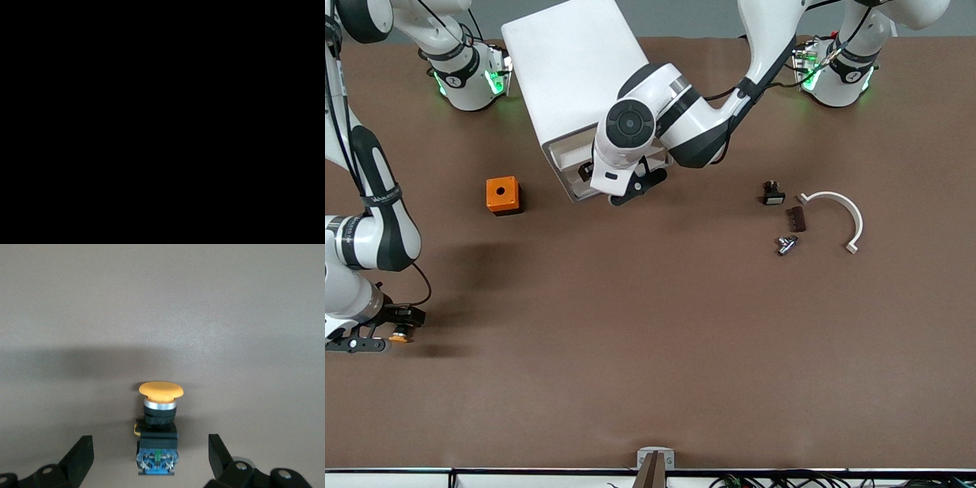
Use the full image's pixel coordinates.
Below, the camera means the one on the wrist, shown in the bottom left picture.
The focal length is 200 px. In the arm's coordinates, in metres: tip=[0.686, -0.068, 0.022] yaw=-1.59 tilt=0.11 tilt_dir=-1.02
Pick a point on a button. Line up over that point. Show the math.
Button: at (158, 434)
Where the gripper would land: (150, 438)
Error right in the image ≈ 0.006 m
Error up in the image ≈ 0.005 m
Image right, in the arm's axes = (cos(yaw), sin(yaw)) = (cos(-1.59), sin(-1.59)) = (-0.019, -1.000)
Image up, in the arm's axes = (-sin(yaw), cos(yaw)) = (1.000, -0.019)
Move = error right × image right + error up × image up = 0.006 × (-0.019, -1.000) + 0.005 × (1.000, -0.019) = (0.005, -0.006) m
Target = tip + move = (0.686, -0.068) + (0.005, -0.006) = (0.691, -0.074) m
Length of the move = √(0.005² + (-0.006)²) = 0.008 m
Lined up before moving (within 0.02 m)? 0.008 < 0.02, so yes
